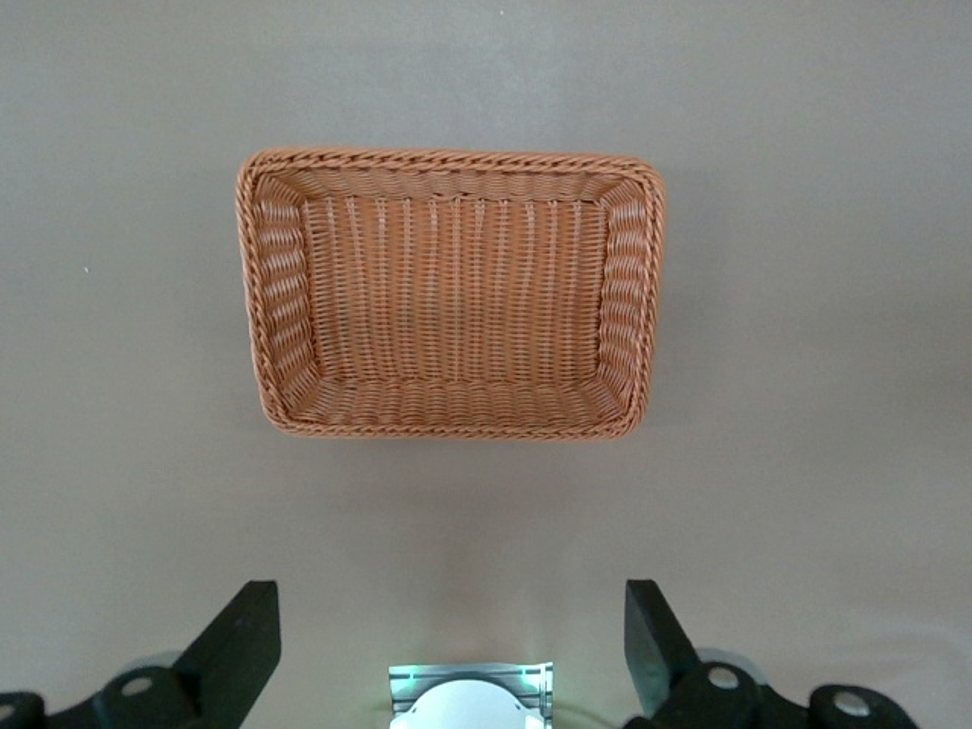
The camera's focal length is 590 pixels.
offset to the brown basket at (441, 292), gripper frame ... Left: 36 mm; up: 101 mm; forward: 392 mm
